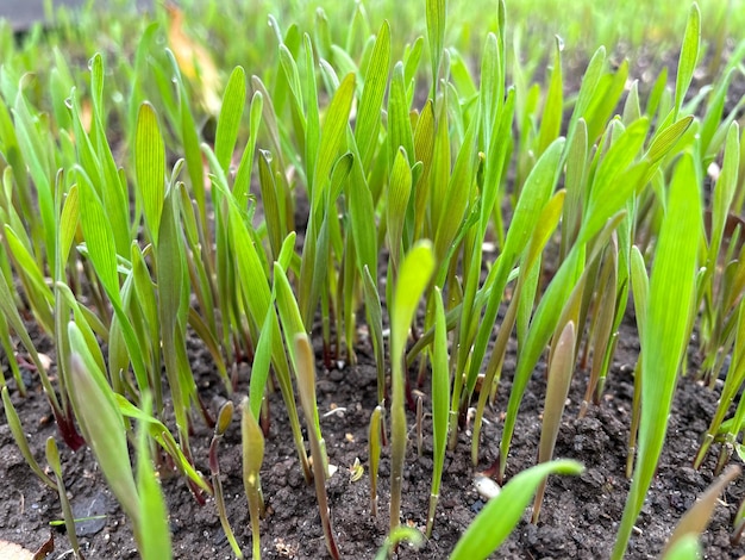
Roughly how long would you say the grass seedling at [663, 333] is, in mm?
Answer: I'd put the grass seedling at [663, 333] at 75 millimetres.
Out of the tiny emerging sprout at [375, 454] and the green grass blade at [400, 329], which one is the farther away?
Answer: The tiny emerging sprout is the farther one.
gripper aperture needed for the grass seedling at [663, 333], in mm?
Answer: 7 millimetres, roughly.
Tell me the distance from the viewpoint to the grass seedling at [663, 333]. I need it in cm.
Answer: Around 16.7 centimetres.
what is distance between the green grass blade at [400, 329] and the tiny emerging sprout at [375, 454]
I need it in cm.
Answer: About 5.7 centimetres.
